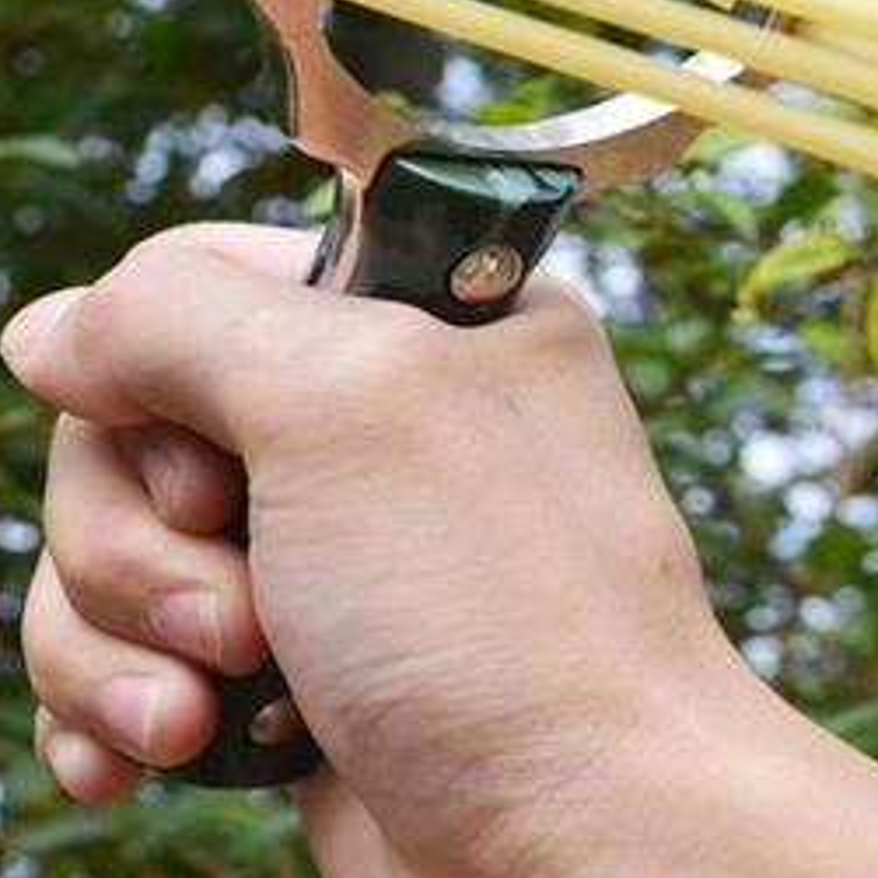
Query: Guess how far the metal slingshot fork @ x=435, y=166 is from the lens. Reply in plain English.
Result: From the lens, the metal slingshot fork @ x=435, y=166 is about 690 millimetres away.
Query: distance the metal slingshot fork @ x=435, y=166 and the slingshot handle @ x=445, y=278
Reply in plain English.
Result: The distance of the metal slingshot fork @ x=435, y=166 from the slingshot handle @ x=445, y=278 is about 18 millimetres.
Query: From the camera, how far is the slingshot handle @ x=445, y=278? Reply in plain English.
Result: The range from the camera to the slingshot handle @ x=445, y=278 is 692 millimetres.
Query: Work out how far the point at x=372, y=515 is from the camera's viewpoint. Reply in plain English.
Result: From where the picture was taken, the point at x=372, y=515 is about 673 millimetres away.
